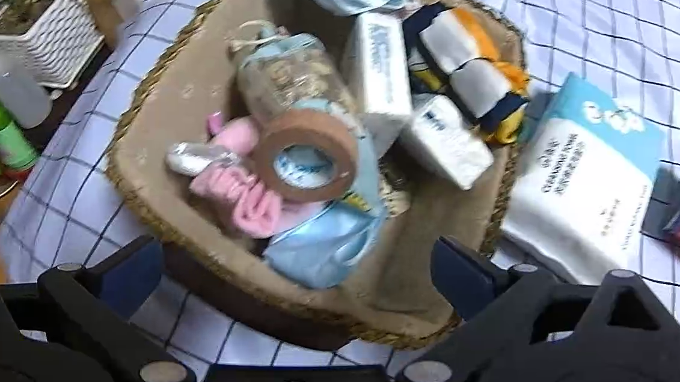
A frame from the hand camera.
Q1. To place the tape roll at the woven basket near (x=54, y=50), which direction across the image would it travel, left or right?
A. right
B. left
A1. B

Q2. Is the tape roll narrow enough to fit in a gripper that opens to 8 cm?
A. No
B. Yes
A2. B

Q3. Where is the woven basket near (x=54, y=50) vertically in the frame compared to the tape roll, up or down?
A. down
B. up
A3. B

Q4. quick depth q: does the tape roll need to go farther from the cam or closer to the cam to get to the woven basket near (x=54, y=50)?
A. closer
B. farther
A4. B

